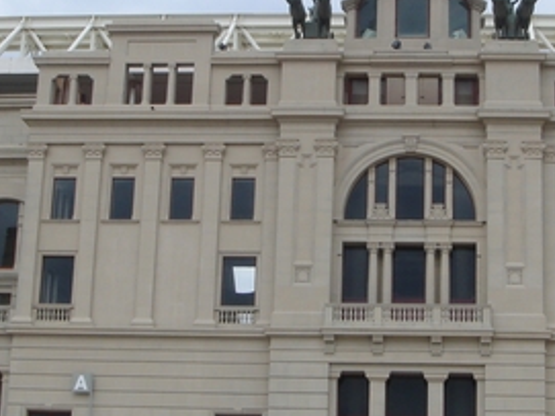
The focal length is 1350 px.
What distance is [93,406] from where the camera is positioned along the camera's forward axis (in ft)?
171

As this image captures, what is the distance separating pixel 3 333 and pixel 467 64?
21.2 meters

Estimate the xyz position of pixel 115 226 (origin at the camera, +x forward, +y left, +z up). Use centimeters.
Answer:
(5410, 640, -73)

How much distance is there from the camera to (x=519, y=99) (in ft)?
173

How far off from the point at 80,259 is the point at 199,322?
5420mm

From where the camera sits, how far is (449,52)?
54089 millimetres

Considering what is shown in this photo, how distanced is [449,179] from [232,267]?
923cm

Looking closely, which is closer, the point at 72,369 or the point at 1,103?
the point at 72,369

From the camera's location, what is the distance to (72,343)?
52.8 metres

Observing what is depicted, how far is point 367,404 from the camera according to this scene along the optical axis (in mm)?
50455

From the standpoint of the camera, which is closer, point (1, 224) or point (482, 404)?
point (482, 404)

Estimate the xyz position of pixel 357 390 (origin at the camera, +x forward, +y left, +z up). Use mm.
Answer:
(50786, -3008, -6855)

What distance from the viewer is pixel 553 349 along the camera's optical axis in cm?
5069

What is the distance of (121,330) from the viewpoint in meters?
52.6

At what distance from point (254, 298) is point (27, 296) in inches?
352

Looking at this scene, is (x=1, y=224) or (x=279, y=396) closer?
(x=279, y=396)

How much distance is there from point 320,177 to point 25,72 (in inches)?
976

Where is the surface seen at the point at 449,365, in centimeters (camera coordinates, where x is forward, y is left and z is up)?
(5011, -641, -588)

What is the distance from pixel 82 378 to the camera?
52.0 meters

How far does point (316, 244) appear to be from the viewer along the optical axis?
52.0 metres

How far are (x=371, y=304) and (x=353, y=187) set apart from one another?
5.12 meters
